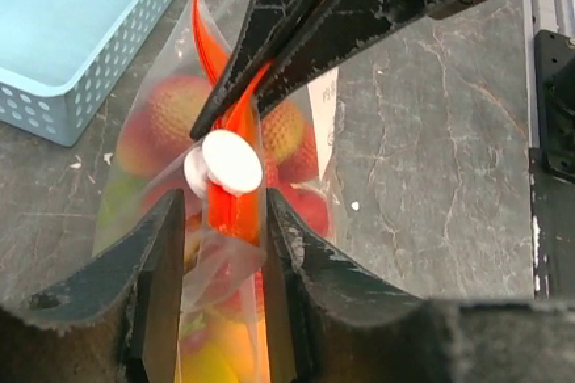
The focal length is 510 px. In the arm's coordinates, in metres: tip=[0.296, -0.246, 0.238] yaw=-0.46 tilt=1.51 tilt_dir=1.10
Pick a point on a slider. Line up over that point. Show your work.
Slider: at (233, 161)
Going straight down, the gripper lands at: (191, 364)
Offset right in the image ≈ -0.001 m
Offset up in the image ≈ -0.012 m, after correcting for the viewing angle (in raw pixels, the point is above the landing spot)
Image right, in the arm's axes = (cos(yaw), sin(yaw)) = (cos(-0.46), sin(-0.46)) = (0.896, -0.444)
Image up, in the arm's axes = (-sin(yaw), cos(yaw)) = (0.444, 0.896)
Move = offset right * image right + offset up * image up = -0.001 * (0.896, -0.444) + (-0.012) * (0.444, 0.896) = (-0.006, -0.010) m
New position = tip + move = (0.296, -0.246) + (-0.006, -0.010) = (0.290, -0.256) m
Length of the move = sqrt((-0.006)^2 + (-0.010)^2) = 0.012 m
Already lined up (within 0.02 m)? 0.012 < 0.02, so yes
